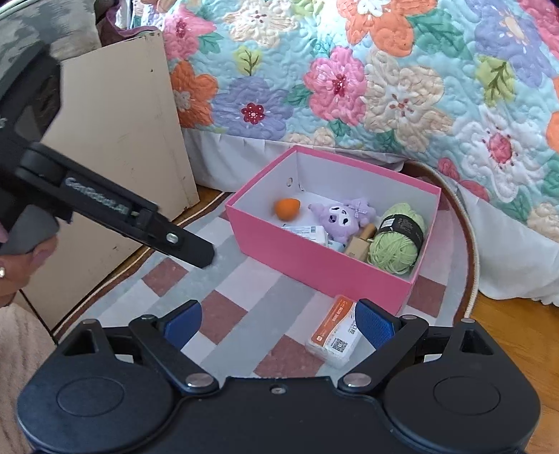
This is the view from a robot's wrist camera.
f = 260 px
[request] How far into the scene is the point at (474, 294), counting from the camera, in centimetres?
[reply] 34.0 centimetres.
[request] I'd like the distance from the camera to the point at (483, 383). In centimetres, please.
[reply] 4.3 centimetres.
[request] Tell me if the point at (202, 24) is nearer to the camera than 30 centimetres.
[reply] No.
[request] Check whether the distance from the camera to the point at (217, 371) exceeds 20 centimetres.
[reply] Yes.
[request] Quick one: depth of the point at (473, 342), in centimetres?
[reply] 6.9 centimetres.
